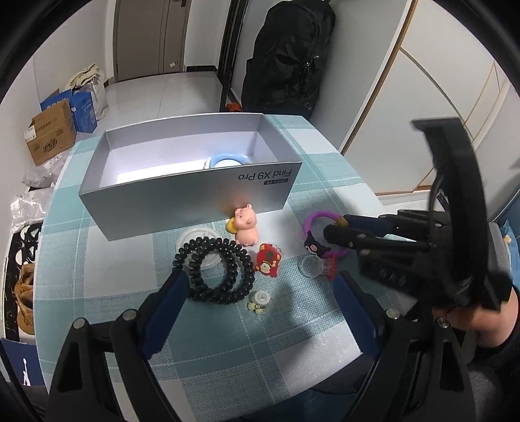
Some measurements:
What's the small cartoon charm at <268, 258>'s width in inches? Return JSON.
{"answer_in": 0.7}
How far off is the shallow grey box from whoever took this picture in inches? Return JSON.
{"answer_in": 4.7}
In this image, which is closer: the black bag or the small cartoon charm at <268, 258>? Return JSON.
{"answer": "small cartoon charm"}
